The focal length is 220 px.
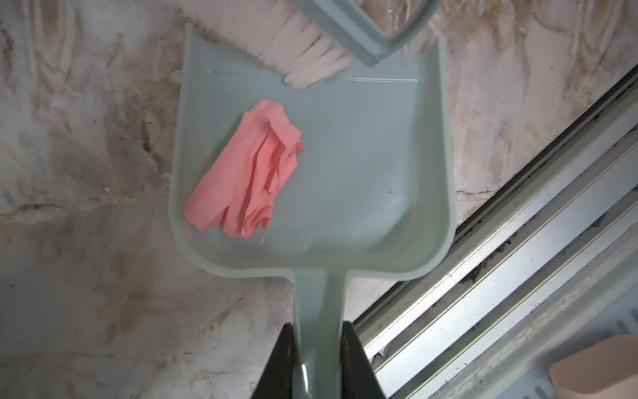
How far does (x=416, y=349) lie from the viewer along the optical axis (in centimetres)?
14.9

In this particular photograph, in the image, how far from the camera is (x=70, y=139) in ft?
0.412

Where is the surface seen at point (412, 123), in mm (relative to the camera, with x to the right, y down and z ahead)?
(53, -44, 122)

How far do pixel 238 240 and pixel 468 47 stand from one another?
159mm

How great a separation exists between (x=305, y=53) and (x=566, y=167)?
16.9 cm

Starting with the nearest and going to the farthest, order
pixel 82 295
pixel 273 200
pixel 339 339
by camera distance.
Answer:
pixel 339 339 → pixel 273 200 → pixel 82 295

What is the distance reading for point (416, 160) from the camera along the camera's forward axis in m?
0.120

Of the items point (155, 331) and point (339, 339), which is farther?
point (155, 331)

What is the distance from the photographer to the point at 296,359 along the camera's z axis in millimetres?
80

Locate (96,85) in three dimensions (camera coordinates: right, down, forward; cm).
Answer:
(-12.0, -6.4, 12.3)

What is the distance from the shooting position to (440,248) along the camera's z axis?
9.3 centimetres

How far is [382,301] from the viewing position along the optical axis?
146 millimetres

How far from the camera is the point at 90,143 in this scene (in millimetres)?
126

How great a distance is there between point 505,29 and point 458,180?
81 millimetres

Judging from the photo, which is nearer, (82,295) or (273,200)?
(273,200)

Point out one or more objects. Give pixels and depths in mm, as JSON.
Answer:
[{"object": "brush", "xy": [348, 30], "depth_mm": 100}, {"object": "dustpan", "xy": [372, 180], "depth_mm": 120}]

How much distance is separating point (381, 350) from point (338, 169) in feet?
0.379

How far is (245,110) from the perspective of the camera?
11.8cm
